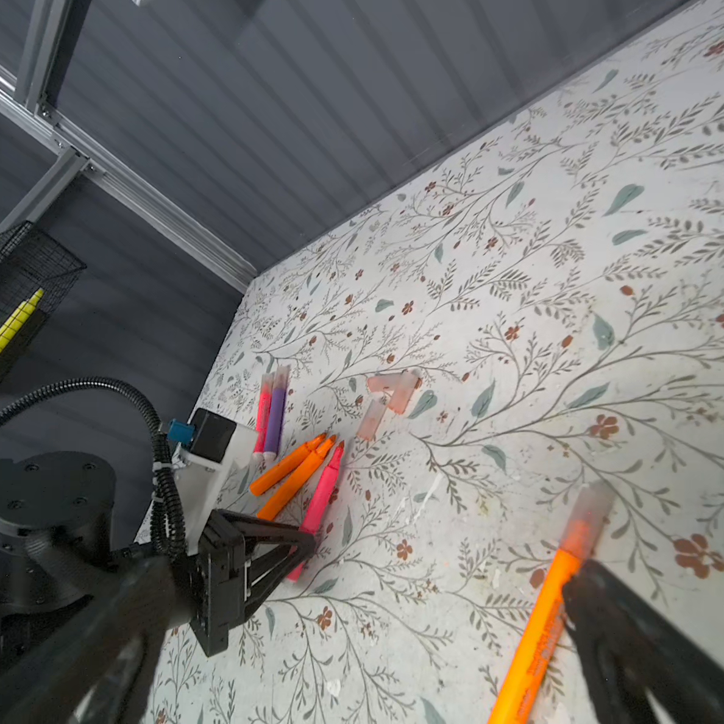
What forward distance along the tool axis separates the fingertips from the pink pen near column 328, row 478?

Roughly 9.1 inches ahead of the tips.

Test item: indicate whether the pink pen near column 328, row 478 is located left or right of the gripper.

Left, I think.

Measured only along the gripper's pointing direction, how far away from the fingertips is the orange pen near column 292, row 461?

I'd say 11.2 inches.

Is the orange pen near column 292, row 461 sitting left or right of the fingertips?

Should be left.

